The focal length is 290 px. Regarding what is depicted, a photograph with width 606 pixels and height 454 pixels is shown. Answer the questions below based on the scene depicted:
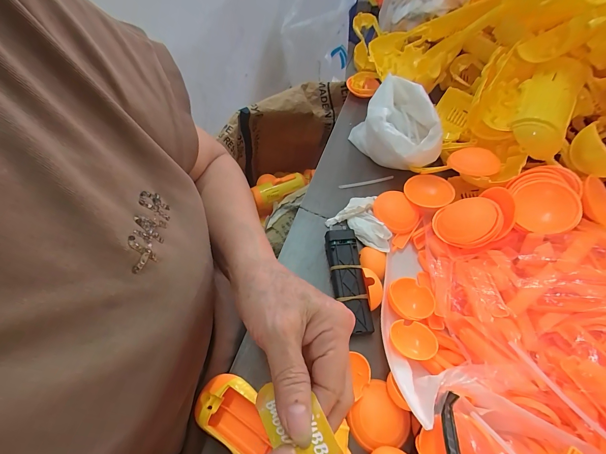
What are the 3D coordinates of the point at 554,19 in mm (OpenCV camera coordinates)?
(308, -254, 352)

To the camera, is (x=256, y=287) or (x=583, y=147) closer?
(x=256, y=287)

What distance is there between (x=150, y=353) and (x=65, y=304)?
0.175 feet

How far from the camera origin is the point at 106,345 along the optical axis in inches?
5.83

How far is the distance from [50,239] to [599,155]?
1.509 ft

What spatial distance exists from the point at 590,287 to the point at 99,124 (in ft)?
1.238

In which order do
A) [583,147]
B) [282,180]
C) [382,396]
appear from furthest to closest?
1. [282,180]
2. [583,147]
3. [382,396]

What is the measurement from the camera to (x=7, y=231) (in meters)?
0.121

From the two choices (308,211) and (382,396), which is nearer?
(382,396)

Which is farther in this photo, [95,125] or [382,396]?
[382,396]

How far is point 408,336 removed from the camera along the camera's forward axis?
0.273 meters

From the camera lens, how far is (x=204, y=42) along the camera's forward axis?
3.022 feet

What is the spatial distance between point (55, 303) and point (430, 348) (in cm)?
27.3

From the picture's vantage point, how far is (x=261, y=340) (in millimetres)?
164

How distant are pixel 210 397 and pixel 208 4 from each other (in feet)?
3.267

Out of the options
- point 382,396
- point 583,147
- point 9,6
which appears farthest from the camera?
point 583,147

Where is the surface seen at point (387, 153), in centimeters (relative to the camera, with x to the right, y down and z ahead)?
(10.5, -9.3, 36.1)

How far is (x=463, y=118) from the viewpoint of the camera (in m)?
0.401

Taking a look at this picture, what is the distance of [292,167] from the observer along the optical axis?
862 millimetres

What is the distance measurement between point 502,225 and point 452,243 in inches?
1.83

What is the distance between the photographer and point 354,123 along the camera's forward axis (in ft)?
1.444

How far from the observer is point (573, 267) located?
0.245 m

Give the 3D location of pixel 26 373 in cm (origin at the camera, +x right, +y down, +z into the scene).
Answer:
(-11.8, 6.3, 12.3)
